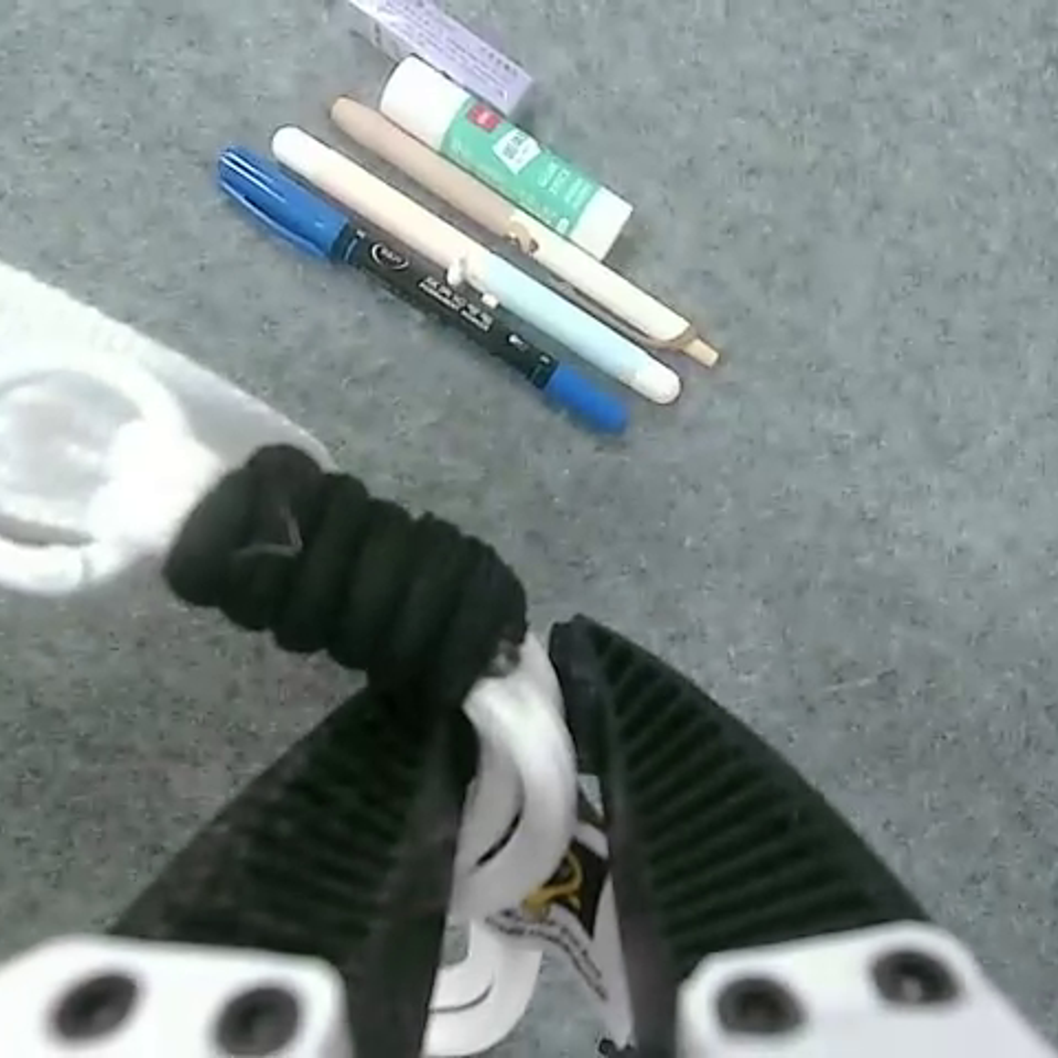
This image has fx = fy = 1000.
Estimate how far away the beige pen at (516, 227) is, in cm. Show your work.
Physical size ≈ 14.1 cm
Opposite edges: (333, 105), (716, 361)
Apparent size = sqrt((716 - 333)^2 + (361 - 105)^2) = 461 px
Depth = focal length * physical size / apparent size = 1000 * 14.1 / 461 = 30.6 cm
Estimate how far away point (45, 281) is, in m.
0.289
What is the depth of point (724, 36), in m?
0.336
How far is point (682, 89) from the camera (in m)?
0.331
